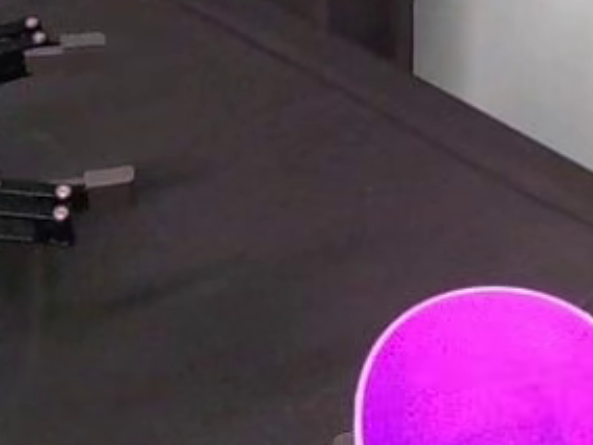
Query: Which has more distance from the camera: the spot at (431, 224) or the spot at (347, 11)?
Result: the spot at (347, 11)
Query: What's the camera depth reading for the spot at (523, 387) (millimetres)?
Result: 180 mm
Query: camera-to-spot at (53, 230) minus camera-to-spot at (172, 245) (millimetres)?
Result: -133 mm
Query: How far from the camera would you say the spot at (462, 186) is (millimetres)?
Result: 483 mm
